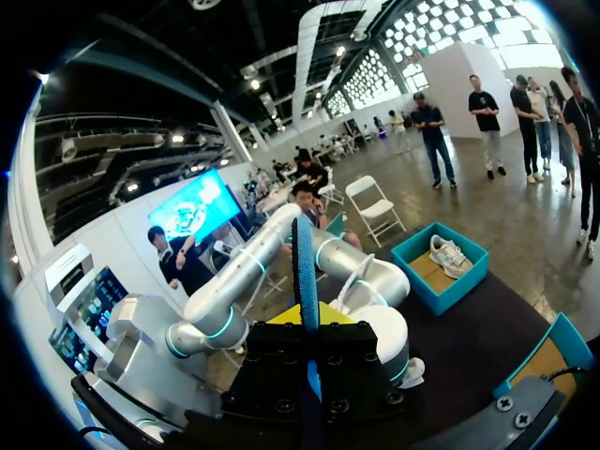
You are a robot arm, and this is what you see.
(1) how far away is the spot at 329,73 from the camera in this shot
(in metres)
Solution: Maybe 5.767 m.
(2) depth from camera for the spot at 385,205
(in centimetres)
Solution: Roughly 234.1 cm from the viewpoint.
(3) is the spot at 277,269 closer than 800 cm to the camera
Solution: Yes
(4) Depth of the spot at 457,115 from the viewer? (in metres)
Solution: About 3.991 m from the camera.
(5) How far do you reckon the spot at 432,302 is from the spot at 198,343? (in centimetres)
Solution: Around 81.4 cm, point to point.
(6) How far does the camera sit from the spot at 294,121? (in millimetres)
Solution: It's 6654 mm away.
